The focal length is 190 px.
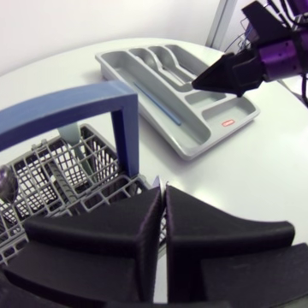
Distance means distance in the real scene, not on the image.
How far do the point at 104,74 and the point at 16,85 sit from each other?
251 mm

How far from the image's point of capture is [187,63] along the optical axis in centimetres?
55.1

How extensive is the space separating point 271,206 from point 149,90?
367 mm

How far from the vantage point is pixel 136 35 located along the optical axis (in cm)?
73.0

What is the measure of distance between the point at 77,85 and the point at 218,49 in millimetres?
698

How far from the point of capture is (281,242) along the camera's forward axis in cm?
3.6

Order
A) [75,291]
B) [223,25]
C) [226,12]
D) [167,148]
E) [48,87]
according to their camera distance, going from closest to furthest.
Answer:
1. [75,291]
2. [167,148]
3. [48,87]
4. [226,12]
5. [223,25]

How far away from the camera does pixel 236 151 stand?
37.5 cm

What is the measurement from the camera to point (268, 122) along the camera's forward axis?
46.2 cm

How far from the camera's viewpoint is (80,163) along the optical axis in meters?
0.160

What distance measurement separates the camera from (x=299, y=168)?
0.371 metres

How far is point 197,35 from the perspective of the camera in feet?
3.331

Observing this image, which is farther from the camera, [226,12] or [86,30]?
[226,12]

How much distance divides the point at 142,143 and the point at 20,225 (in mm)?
257

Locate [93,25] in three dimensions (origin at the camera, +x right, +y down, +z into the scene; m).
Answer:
(-0.227, -0.452, 0.563)

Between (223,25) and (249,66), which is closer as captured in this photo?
(249,66)

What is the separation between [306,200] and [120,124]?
1.383 ft

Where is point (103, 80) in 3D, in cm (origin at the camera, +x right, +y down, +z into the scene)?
(-13.2, -18.4, 45.8)

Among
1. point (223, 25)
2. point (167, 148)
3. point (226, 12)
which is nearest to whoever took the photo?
point (167, 148)

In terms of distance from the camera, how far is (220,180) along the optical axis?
12.76 inches

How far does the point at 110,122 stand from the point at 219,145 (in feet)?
0.735

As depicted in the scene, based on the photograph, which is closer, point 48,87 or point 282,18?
point 282,18

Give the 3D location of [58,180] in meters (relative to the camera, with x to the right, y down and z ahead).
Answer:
(-0.081, 0.023, 0.151)
